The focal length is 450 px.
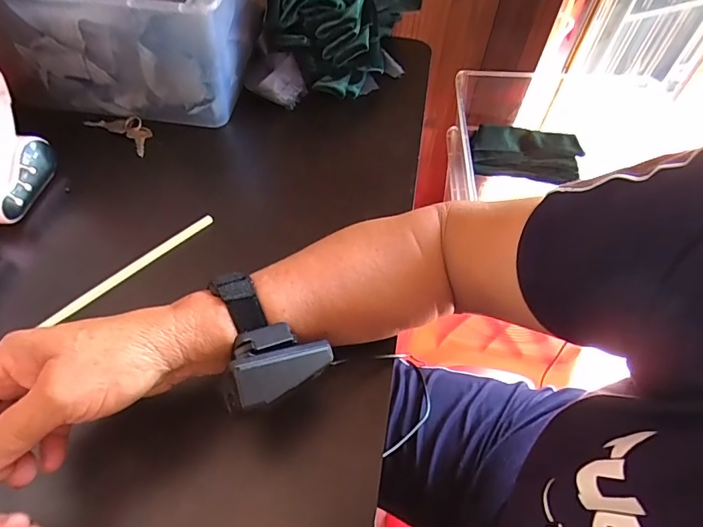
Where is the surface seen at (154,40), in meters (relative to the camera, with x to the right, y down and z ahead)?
(-0.185, -0.209, 0.421)

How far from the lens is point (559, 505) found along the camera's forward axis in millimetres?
223

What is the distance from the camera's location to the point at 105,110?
501mm

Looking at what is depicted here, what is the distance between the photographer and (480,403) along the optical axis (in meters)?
0.496

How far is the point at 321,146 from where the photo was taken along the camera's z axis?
1.628 ft

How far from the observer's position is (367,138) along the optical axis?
1.686 ft

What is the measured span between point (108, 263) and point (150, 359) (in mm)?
333

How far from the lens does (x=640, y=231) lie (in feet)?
0.780

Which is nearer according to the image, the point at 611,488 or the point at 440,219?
the point at 611,488

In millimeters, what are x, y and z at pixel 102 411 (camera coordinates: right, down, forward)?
(-131, 78, 236)

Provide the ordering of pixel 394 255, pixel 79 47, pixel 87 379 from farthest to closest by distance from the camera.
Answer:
pixel 79 47, pixel 394 255, pixel 87 379

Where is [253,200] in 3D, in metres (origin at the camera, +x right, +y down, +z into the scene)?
(-0.108, -0.070, 0.495)

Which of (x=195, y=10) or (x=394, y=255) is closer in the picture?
(x=394, y=255)

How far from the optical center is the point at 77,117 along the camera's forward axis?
49.8cm

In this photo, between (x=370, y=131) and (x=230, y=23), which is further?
(x=370, y=131)

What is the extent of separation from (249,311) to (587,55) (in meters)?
0.718

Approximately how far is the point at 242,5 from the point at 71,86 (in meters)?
0.203

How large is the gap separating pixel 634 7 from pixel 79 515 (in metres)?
0.889

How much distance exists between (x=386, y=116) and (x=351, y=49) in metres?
0.085

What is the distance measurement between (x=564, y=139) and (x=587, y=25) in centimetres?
16.1

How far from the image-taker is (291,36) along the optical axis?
51.3 cm

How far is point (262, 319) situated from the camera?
11.07 inches

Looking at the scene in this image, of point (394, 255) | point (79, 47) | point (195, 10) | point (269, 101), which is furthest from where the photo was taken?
point (269, 101)
